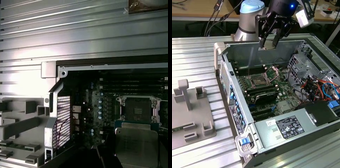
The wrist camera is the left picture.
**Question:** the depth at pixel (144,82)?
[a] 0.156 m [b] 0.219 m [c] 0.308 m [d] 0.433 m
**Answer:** [c]

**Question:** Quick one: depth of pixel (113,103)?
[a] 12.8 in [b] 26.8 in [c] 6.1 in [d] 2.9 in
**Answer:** [a]

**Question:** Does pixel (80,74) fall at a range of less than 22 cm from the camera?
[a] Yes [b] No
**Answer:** [b]

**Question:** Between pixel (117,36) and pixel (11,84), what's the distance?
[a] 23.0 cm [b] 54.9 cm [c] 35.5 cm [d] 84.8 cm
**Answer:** [c]

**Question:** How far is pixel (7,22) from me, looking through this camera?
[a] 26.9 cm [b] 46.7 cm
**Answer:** [b]

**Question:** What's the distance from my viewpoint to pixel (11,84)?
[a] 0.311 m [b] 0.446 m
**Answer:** [b]

